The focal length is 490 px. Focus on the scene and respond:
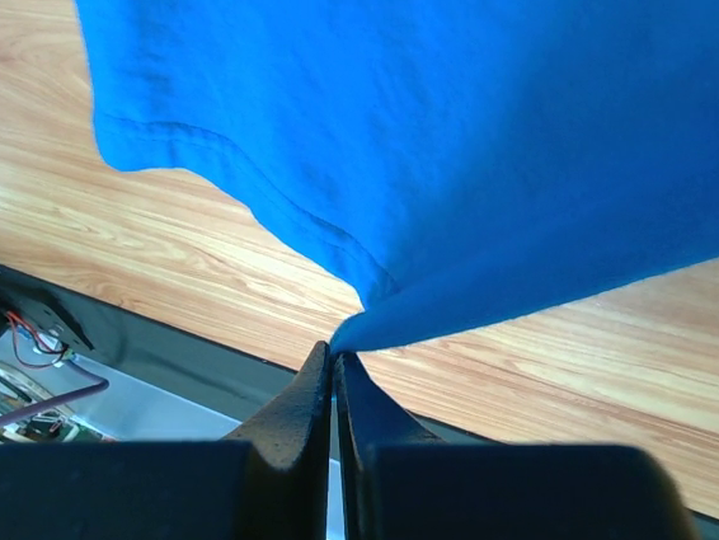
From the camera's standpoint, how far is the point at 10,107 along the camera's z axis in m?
0.182

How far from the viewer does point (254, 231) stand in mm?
183

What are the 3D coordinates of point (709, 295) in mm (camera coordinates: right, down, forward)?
(87, 6, 124)

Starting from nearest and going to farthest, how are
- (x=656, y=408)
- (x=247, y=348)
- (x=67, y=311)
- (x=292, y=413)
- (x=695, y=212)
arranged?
(x=292, y=413) < (x=695, y=212) < (x=656, y=408) < (x=247, y=348) < (x=67, y=311)

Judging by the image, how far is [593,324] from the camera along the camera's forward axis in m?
0.149

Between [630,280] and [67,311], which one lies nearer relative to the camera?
[630,280]

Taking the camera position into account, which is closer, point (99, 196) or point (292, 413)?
point (292, 413)

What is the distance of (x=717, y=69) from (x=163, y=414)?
1.617 feet

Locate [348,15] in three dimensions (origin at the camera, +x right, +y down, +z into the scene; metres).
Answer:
(-0.002, -0.054, 0.105)

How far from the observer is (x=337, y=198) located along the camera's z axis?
5.98 inches

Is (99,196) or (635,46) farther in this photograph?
(99,196)

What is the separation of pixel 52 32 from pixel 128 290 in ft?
0.551

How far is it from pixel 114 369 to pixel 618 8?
442mm

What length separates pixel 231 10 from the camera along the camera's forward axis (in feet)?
0.375

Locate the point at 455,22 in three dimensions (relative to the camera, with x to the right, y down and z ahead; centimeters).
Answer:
(1.9, -4.9, 9.9)

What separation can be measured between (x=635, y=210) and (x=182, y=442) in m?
0.114

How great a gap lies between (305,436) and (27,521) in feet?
0.156

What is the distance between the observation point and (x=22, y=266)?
1.073ft

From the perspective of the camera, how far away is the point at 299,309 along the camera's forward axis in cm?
21.5

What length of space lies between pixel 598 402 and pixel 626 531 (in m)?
0.166

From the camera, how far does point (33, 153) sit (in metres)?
0.203

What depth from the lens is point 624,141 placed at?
10.7cm

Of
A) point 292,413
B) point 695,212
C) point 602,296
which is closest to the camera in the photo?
point 292,413
